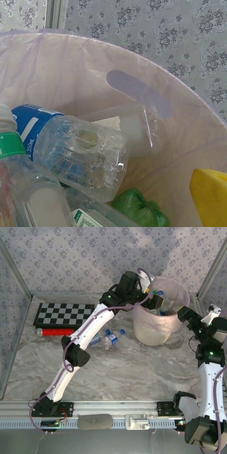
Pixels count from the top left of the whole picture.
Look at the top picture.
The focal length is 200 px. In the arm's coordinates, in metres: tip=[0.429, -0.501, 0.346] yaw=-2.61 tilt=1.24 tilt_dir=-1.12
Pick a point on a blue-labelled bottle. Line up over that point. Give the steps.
Blue-labelled bottle: pixel (80, 152)
Spot straight below the gripper: (71, 218)
Gap right in the picture ≈ 0.003 m
Gap up in the picture ≈ 0.046 m
Picture right, in the arm's axes = (cos(yaw), sin(yaw)) = (cos(-2.61), sin(-2.61)) = (-0.862, -0.507)
Picture up, in the arm's axes = (-sin(yaw), cos(yaw)) = (0.507, -0.862)
Move = gap right * picture right + gap up * picture up = 0.003 * (-0.862, -0.507) + 0.046 * (0.507, -0.862) = (0.021, -0.041) m
New position = tip + move = (0.429, -0.501) + (0.021, -0.041) = (0.450, -0.542) m
Length of the move = sqrt(0.021^2 + (-0.041)^2) = 0.046 m
Lined up before moving (within 0.02 m)? 0.046 >= 0.02, so no
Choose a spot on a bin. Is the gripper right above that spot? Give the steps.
Bin: pixel (75, 71)
Spot straight below the gripper: (71, 218)
Gap right in the picture ≈ -0.008 m (measured in the arm's xy plane; from this camera angle, the point appears right of the landing spot)
Gap up in the picture ≈ 0.151 m
Picture right, in the arm's axes = (cos(yaw), sin(yaw)) = (cos(-2.61), sin(-2.61)) = (-0.862, -0.507)
Picture up, in the arm's axes = (-sin(yaw), cos(yaw)) = (0.507, -0.862)
Move = gap right * picture right + gap up * picture up = -0.008 * (-0.862, -0.507) + 0.151 * (0.507, -0.862) = (0.083, -0.126) m
New position = tip + move = (0.429, -0.501) + (0.083, -0.126) = (0.512, -0.627) m
Length of the move = sqrt(0.083^2 + (-0.126)^2) = 0.151 m
Lined up (within 0.02 m)? 0.151 >= 0.02, so no
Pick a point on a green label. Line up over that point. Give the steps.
Green label: pixel (0, 152)
Spot straight below the gripper: (71, 218)
Gap right in the picture ≈ -0.055 m
Gap up in the picture ≈ 0.032 m
Picture right, in the arm's axes = (cos(yaw), sin(yaw)) = (cos(-2.61), sin(-2.61)) = (-0.862, -0.507)
Picture up, in the arm's axes = (-sin(yaw), cos(yaw)) = (0.507, -0.862)
Move = gap right * picture right + gap up * picture up = -0.055 * (-0.862, -0.507) + 0.032 * (0.507, -0.862) = (0.064, 0.000) m
New position = tip + move = (0.429, -0.501) + (0.064, 0.000) = (0.493, -0.501) m
Length of the move = sqrt(0.064^2 + 0.000^2) = 0.064 m
Lined up before moving (within 0.02 m)? 0.064 >= 0.02, so no
